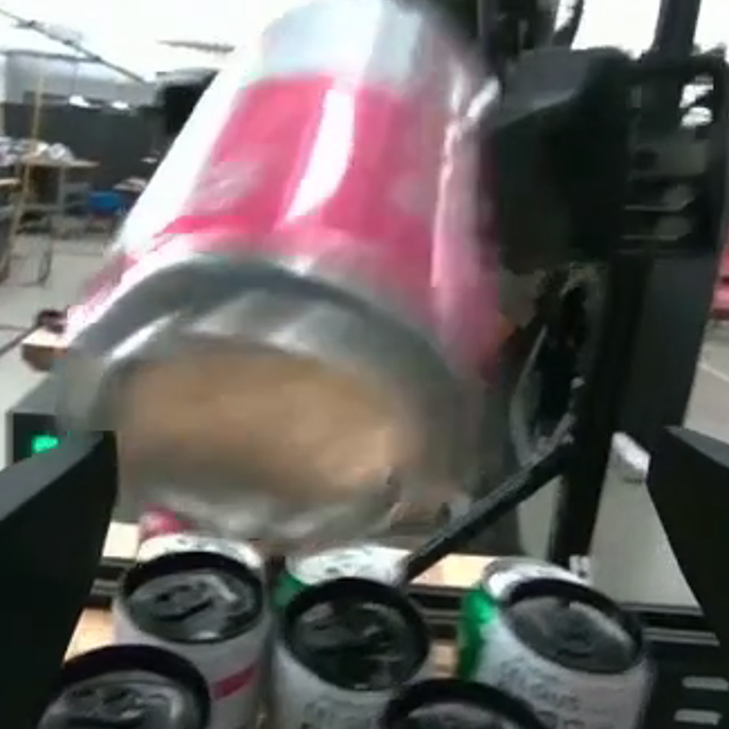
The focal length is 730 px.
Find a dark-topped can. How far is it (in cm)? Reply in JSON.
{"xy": [550, 638], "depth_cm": 25.5}
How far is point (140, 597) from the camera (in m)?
0.258
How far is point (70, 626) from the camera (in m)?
0.092
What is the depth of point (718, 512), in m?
0.091
